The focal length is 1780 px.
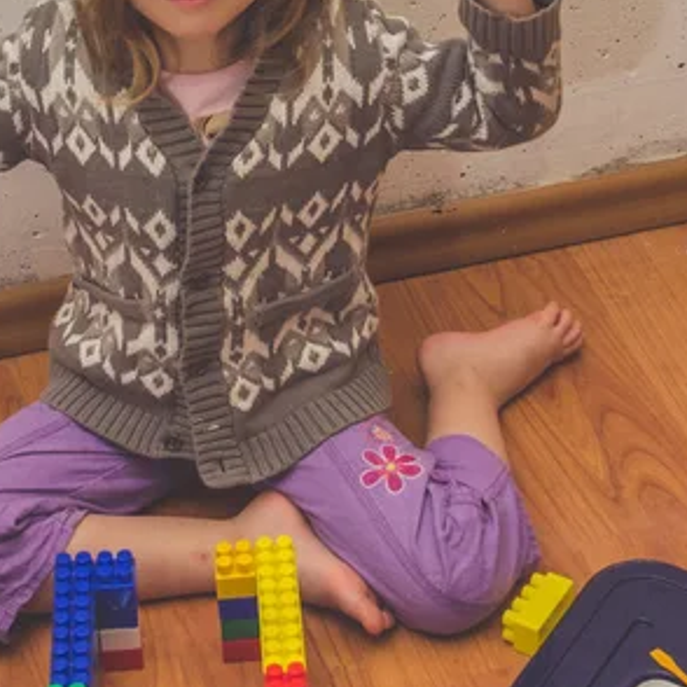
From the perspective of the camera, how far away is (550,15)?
3.43 feet

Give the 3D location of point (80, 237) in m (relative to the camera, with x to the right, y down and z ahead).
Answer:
(-0.17, -0.07, 1.14)

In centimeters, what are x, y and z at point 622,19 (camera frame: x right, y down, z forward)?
(21, -24, 133)

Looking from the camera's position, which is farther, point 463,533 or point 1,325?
point 1,325

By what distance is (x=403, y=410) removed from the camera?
1.28 metres

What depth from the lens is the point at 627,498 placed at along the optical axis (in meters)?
1.21

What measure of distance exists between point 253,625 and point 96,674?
3.9 inches

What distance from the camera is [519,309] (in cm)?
137

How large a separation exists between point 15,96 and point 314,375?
0.26 meters

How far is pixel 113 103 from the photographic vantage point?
1.07 meters

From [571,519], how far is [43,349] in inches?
16.8

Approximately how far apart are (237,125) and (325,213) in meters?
0.10

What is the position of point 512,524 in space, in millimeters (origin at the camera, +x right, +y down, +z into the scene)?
(106, 114, 1131)

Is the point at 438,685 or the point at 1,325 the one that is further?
the point at 1,325

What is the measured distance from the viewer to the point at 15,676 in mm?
1110

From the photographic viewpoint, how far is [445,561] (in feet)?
3.60

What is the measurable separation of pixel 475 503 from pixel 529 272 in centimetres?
32

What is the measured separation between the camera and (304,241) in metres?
1.13

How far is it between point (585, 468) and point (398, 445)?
149 mm

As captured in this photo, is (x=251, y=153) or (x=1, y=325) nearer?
(x=251, y=153)

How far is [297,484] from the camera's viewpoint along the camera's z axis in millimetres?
1159
